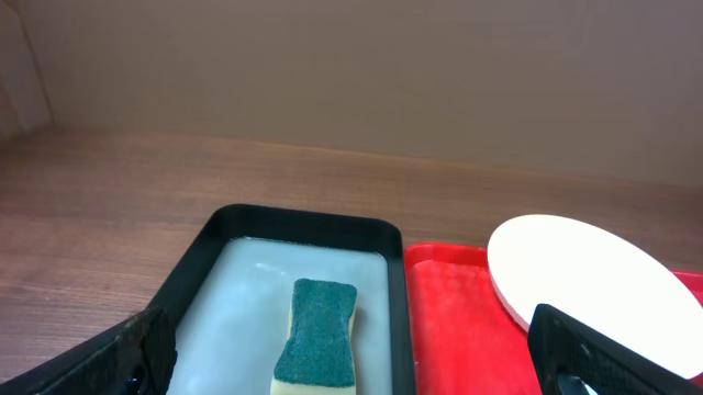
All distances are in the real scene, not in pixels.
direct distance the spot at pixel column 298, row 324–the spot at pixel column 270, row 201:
22.5 cm
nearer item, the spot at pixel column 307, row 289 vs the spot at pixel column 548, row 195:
the spot at pixel column 307, row 289
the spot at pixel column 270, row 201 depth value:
46.0 cm
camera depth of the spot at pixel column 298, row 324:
26.5 cm
